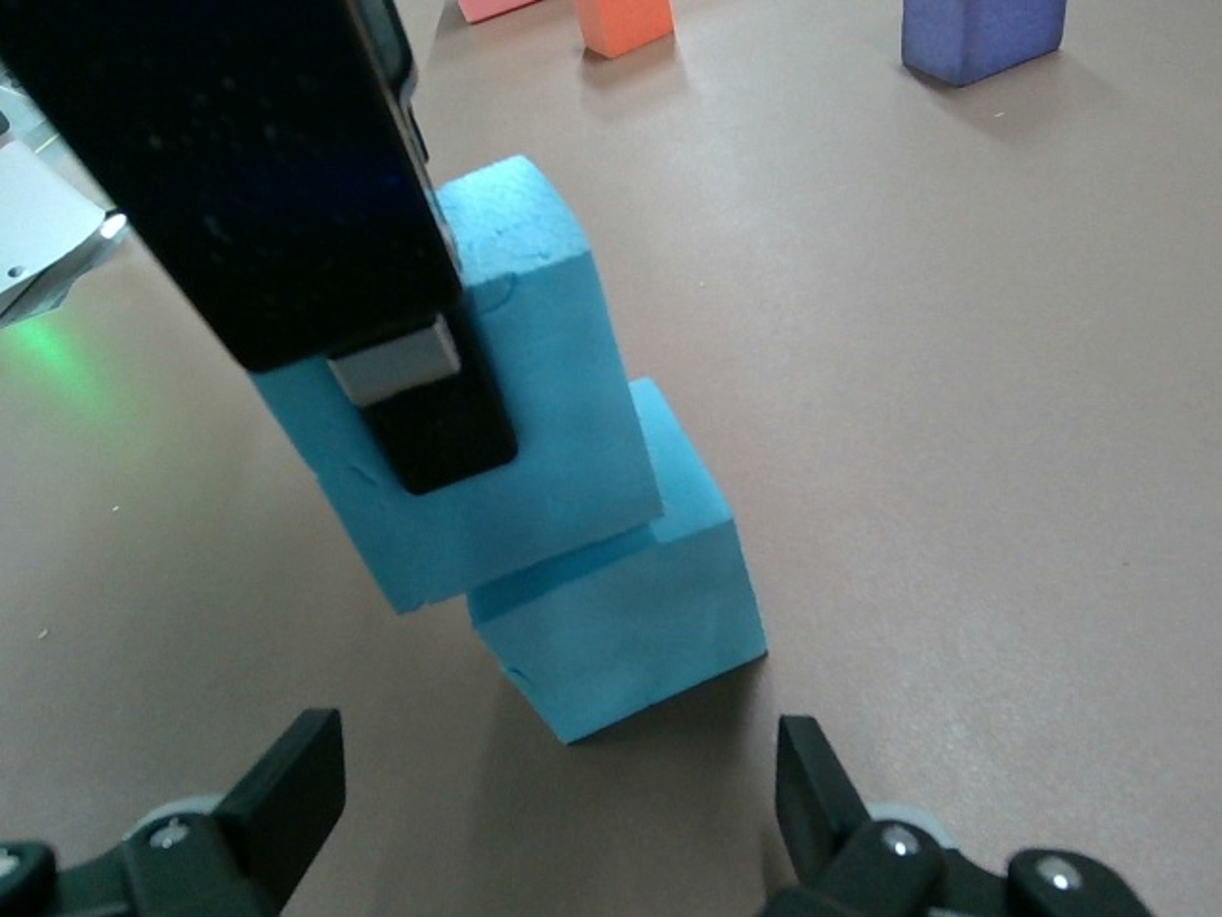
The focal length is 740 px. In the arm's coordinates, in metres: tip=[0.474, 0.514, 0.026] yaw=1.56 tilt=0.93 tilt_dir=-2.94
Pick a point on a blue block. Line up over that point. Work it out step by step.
Blue block: at (558, 436)
Going straight down, the gripper lands at: (618, 798)
Error right in the image ≈ 0.018 m, after correcting for the viewing angle (in raw pixels, the point is left of the landing spot)
Error up in the image ≈ 0.026 m
Image right, in the arm's axes = (cos(yaw), sin(yaw)) = (cos(1.56), sin(1.56)) = (0.011, 1.000)
Image up, in the arm's axes = (-sin(yaw), cos(yaw)) = (-1.000, 0.011)
Move = error right × image right + error up × image up = 0.018 × (0.011, 1.000) + 0.026 × (-1.000, 0.011) = (-0.026, 0.018) m
Goal = tip + move = (0.474, 0.514) + (-0.026, 0.018) = (0.448, 0.532) m
Distance to move = √((-0.026)² + 0.018²) = 0.032 m
Lined up before moving (within 0.02 m)? 0.032 ≥ 0.02, so no
